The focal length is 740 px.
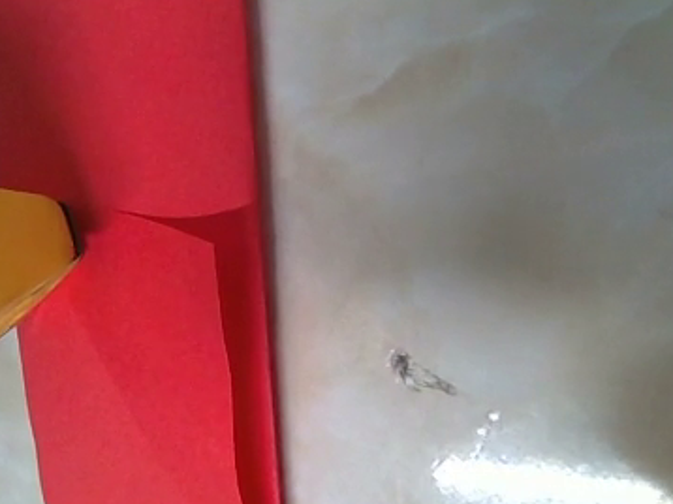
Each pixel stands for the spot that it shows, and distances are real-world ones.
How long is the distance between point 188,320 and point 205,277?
12 mm

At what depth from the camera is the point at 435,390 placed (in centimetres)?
12.2

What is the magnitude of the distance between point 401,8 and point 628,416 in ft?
0.22

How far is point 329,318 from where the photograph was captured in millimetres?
132

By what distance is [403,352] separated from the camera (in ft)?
0.41

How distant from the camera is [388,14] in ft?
0.37

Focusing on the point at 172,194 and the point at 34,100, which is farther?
the point at 34,100

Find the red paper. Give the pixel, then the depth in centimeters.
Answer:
(109, 34), 15.0 centimeters

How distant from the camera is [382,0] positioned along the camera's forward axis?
0.372 feet

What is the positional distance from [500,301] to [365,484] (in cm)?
4.6

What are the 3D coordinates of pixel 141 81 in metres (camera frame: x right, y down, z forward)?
(-0.039, -0.034, 0.147)

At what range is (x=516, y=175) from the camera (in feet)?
0.35

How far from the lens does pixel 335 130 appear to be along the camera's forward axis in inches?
4.85

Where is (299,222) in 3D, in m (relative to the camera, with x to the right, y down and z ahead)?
(-0.007, -0.005, 0.131)

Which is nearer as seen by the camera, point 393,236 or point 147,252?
point 393,236

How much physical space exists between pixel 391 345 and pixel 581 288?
0.111ft

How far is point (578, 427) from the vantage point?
10.9 centimetres

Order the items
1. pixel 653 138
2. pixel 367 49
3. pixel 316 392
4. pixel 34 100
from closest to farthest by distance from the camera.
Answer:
pixel 653 138 → pixel 367 49 → pixel 316 392 → pixel 34 100
